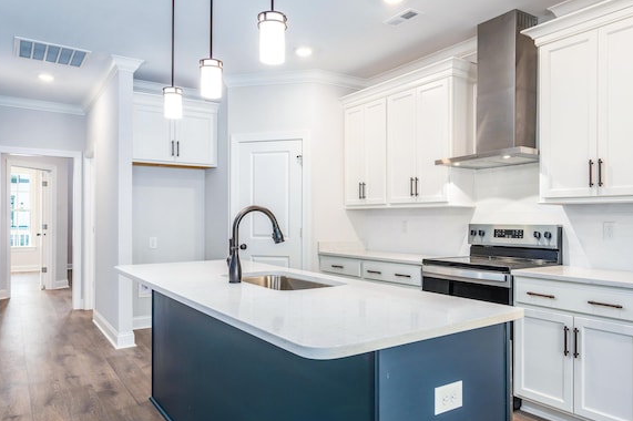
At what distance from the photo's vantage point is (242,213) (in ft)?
7.68

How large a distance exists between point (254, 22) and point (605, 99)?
7.81 feet

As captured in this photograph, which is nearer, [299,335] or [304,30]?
[299,335]

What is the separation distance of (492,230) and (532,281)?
2.86 ft

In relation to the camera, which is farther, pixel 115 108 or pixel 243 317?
pixel 115 108

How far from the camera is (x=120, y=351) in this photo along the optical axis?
421 centimetres

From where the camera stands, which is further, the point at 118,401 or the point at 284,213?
the point at 284,213

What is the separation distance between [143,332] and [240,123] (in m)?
2.39

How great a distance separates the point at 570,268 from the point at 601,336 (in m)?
0.62

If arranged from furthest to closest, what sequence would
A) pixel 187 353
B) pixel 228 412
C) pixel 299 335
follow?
pixel 187 353, pixel 228 412, pixel 299 335

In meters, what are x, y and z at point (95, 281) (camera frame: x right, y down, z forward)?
(-2.48, 0.81, 5.30)

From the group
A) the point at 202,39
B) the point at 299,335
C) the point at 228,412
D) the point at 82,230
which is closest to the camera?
the point at 299,335

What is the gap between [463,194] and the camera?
3.66 m

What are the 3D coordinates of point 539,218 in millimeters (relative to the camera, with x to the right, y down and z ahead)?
(1575, 59, 3244)

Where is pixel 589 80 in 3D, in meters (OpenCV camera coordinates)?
(1.60, -0.76, 2.69)

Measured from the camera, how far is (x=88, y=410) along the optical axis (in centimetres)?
296

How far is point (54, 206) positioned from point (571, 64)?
7.76 meters

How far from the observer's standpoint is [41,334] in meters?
4.86

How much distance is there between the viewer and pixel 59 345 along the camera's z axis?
445 cm

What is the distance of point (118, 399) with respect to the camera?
3126mm

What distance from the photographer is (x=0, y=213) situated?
6.08 metres

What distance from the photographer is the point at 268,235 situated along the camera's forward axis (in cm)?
463

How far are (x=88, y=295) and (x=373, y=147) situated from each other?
4.22 metres
